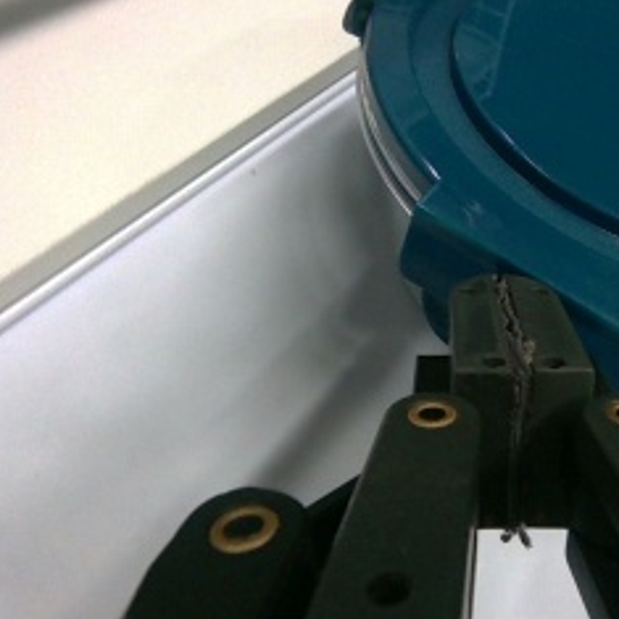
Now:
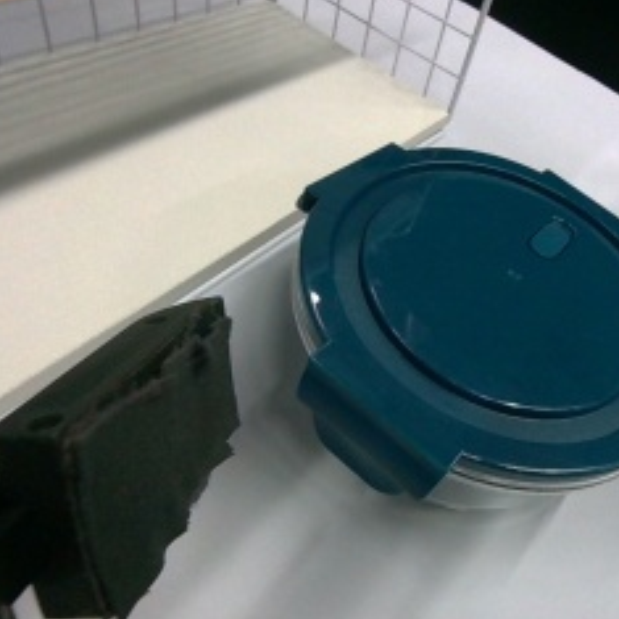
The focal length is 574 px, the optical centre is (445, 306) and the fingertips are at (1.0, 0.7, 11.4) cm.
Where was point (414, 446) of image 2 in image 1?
[602, 316]
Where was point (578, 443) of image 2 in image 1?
out of view
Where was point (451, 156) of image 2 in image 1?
out of view
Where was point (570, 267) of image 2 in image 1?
out of view
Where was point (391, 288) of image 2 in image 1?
[505, 102]
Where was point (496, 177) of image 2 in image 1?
out of view
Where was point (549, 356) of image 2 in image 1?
out of view
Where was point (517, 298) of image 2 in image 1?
out of view
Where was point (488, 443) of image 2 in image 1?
out of view
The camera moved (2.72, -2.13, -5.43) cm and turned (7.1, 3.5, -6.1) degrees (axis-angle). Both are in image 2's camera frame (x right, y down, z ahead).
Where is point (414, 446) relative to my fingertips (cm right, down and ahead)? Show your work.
Same point in image 1: (602, 316)
Lens distortion: small
With the camera's turn undone = (602, 316) rotated by (-7.1, -3.5, 6.1) degrees = (561, 402)
Parallax in x = 561 − 414 = 147 px
Pixels from centre = 561 − 445 = 116 px
Depth = (focal length × move right − pixels from centre × move ahead) / parallax = (574 × 2.72 − 116 × (-5.43)) / 147 = (1561.28 − (-629.88)) / 147 = 2191.16 / 147 = 14.9 cm
Right of the camera = (x − centre x) × depth / focal length = (414 − 445) × 14.9 / 574 = -0.8 cm
Down from the camera = (y − centre y) × depth / focal length = (446 − 306) × 14.9 / 574 = 3.6 cm
From the fingertips = (right, down, depth) − fingertips = (-0.8, 3.6, 14.9) − (1.0, 0.7, 11.4) = (-1.8, 2.9, 3.5) cm
Between the fingers? no
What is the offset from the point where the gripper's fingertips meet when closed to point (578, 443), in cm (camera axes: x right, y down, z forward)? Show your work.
Same point in image 1: out of view, so can't triangulate
Estimated depth ≈ 17.0 cm
Right of the camera = (x − centre x) × depth / focal length = (578 − 445) × 17.0 / 574 = 3.9 cm
Down from the camera = (y − centre y) × depth / focal length = (443 − 306) × 17.0 / 574 = 4.1 cm
From the fingertips = (right, down, depth) − fingertips = (3.9, 4.1, 17.0) − (1.0, 0.7, 11.4) = (2.9, 3.4, 5.6) cm
Between the fingers? no
